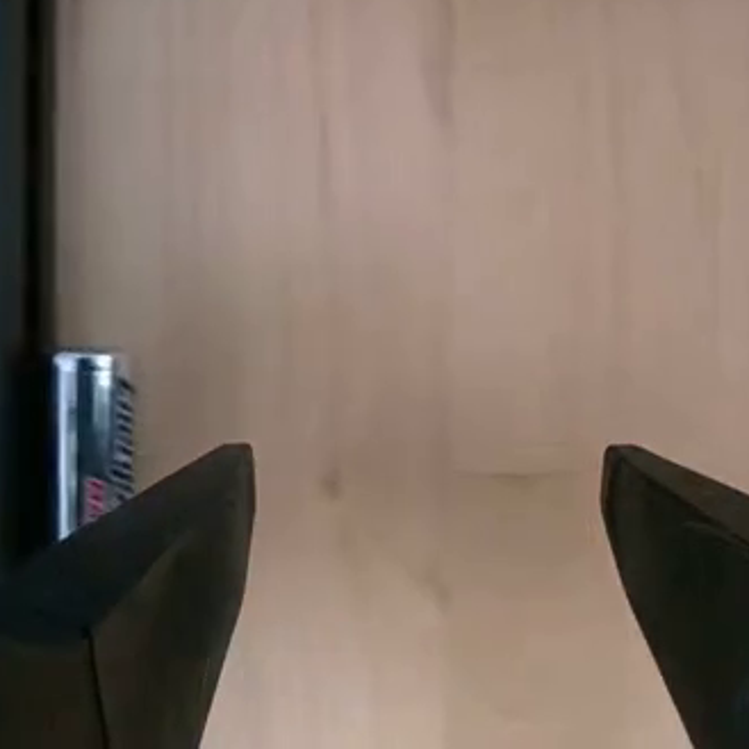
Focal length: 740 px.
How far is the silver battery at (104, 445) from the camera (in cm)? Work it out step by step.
Real size ~ 1.2 cm
Opposite edges: (55, 445), (133, 445)
Size in the image = 133 - 55 = 78 px
Depth = focal length * real size / size in the image = 740 * 1.2 / 78 = 11.4 cm
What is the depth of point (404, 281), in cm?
12.4
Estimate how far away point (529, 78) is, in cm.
12.4
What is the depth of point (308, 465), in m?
0.12
